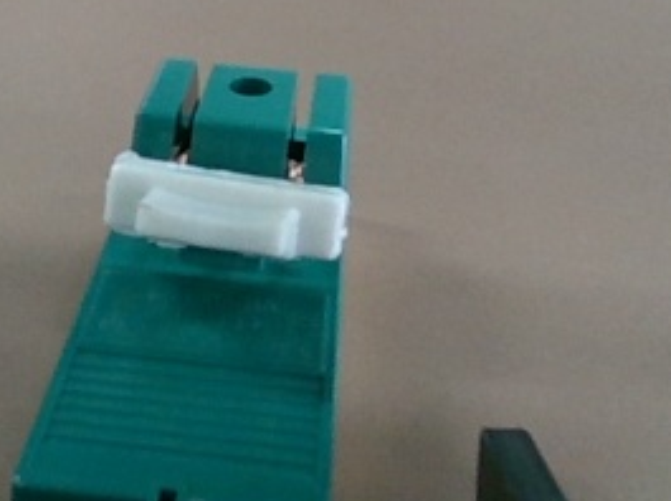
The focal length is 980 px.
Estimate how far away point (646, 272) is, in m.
0.234
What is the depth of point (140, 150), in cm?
18.7
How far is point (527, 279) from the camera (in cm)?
22.9
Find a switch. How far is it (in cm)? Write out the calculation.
Pixel: (193, 380)
Edges: (68, 342), (338, 364)
Span in pixels = √((338 − 68)² + (364 − 342)²) = 271 px
Physical span ≈ 4.3 cm
Distance from the camera = focal length × physical span ÷ span in pixels = 980 × 4.3 ÷ 271 = 15.5 cm
